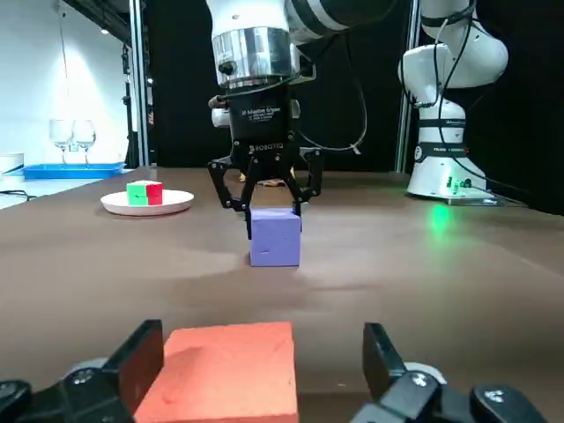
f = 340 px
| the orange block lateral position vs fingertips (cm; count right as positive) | -1.5 |
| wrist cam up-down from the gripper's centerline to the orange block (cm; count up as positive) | -1.1 |
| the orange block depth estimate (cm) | 13.7 |
